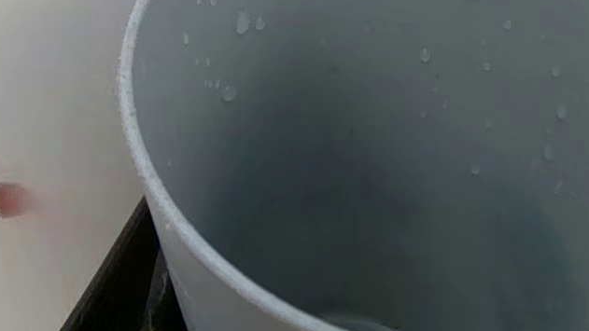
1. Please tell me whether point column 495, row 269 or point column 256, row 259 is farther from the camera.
point column 256, row 259
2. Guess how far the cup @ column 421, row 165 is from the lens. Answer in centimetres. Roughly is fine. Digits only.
13
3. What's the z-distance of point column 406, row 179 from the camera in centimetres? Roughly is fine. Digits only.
14
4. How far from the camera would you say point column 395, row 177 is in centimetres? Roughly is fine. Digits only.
14
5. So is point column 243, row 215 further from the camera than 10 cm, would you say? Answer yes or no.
yes
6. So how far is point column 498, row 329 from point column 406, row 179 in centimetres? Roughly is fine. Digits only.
4
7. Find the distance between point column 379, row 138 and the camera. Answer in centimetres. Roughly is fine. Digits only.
13
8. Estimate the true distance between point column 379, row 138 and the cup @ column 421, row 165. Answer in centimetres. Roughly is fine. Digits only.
1
